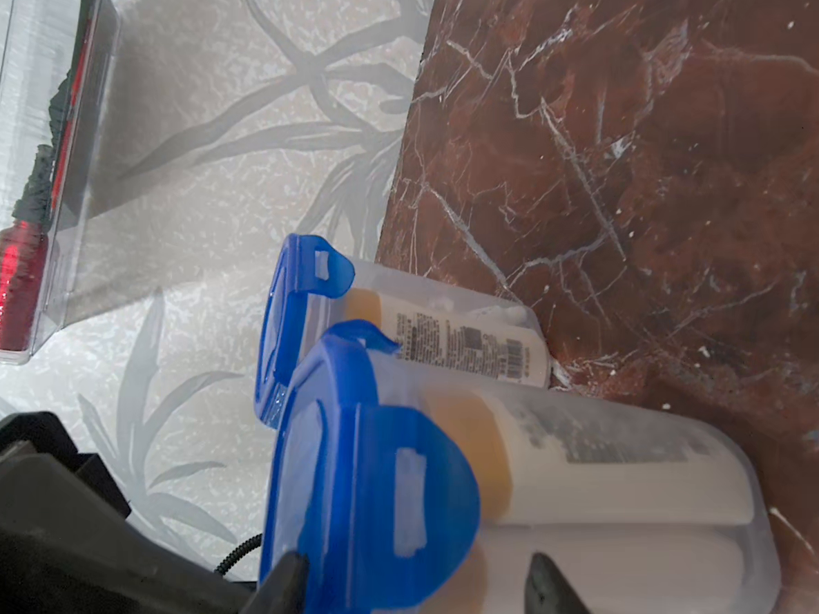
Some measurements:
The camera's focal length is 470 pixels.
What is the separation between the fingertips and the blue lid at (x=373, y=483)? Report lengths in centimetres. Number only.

2.1

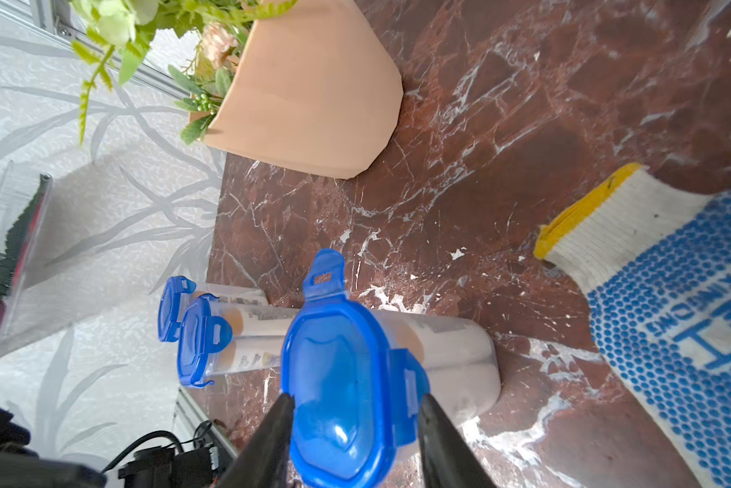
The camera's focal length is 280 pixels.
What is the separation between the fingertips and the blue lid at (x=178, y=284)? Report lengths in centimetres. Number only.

39.0

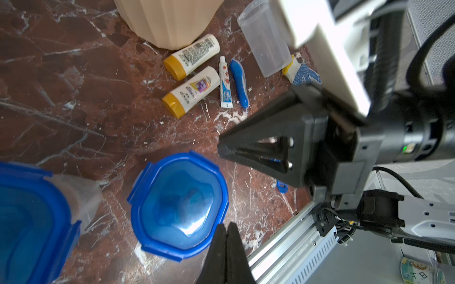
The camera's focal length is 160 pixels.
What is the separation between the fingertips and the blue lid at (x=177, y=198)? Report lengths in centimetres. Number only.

6.3

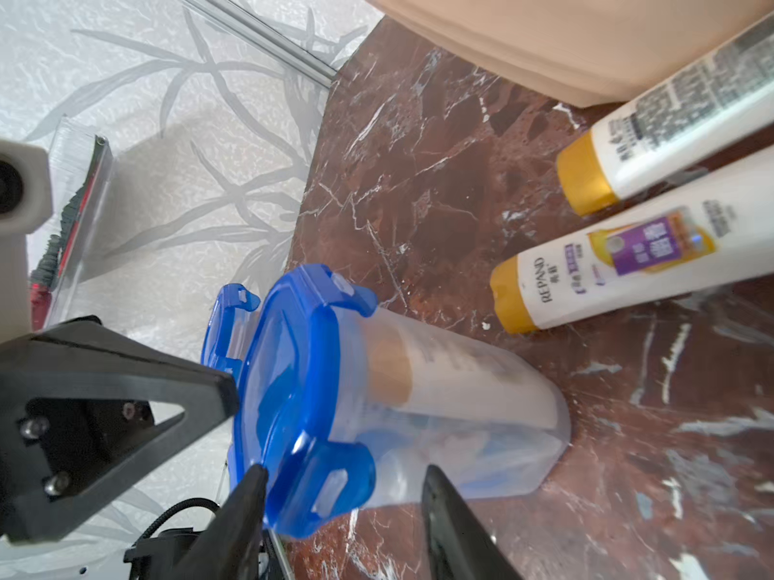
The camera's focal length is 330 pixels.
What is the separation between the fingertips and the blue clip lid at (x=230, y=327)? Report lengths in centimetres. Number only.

17.9

